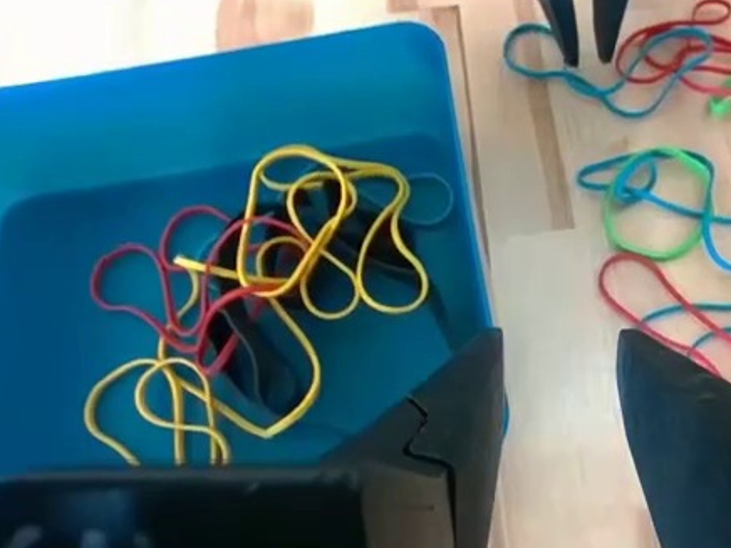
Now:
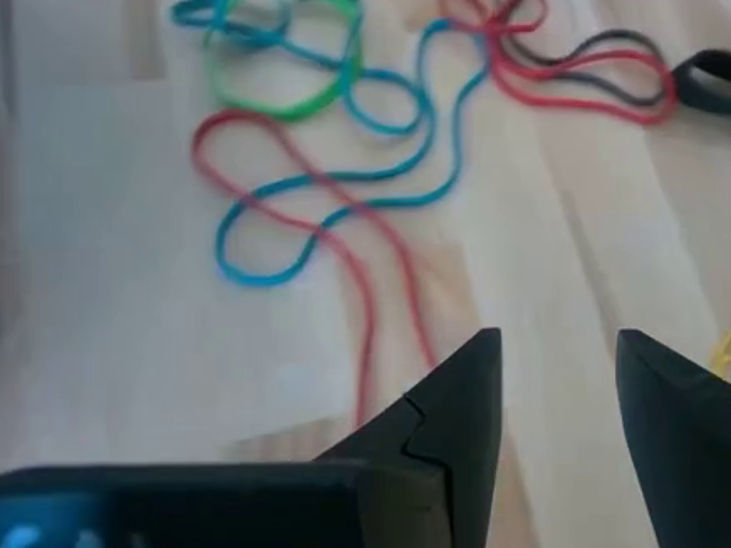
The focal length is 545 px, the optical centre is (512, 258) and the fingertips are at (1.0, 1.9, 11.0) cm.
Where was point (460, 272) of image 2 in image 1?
out of view
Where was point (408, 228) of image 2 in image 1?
out of view
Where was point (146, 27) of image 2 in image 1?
[559, 191]
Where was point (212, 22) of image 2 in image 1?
[609, 188]
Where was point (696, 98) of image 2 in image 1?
out of view
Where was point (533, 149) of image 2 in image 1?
out of view
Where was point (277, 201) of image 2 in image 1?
[660, 326]
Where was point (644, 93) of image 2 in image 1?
out of view
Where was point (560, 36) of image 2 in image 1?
out of view
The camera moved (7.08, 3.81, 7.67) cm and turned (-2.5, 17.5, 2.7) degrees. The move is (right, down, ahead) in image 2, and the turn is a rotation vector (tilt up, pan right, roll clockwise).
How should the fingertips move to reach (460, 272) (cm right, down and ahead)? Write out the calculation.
Match in image 1: out of view, so can't triangulate
Depth ≈ 19.2 cm
Right of the camera = (x − centre x) × depth ÷ focal length = (460 − 512) × 19.2 ÷ 545 = -1.8 cm
Down from the camera = (y − centre y) × depth ÷ focal length = (272 − 258) × 19.2 ÷ 545 = 0.5 cm
Offset = (right, down, depth) − fingertips = (-1.8, 0.5, 19.2) − (1.0, 1.9, 11.0) = (-2.8, -1.4, 8.2) cm
Between the fingers? no
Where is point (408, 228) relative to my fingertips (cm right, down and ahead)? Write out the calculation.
Match in image 1: out of view, so can't triangulate
Depth ≈ 19.2 cm
Right of the camera = (x − centre x) × depth ÷ focal length = (408 − 512) × 19.2 ÷ 545 = -3.7 cm
Down from the camera = (y − centre y) × depth ÷ focal length = (228 − 258) × 19.2 ÷ 545 = -1.1 cm
Offset = (right, down, depth) − fingertips = (-3.7, -1.1, 19.2) − (1.0, 1.9, 11.0) = (-4.7, -3.0, 8.2) cm
Between the fingers? no
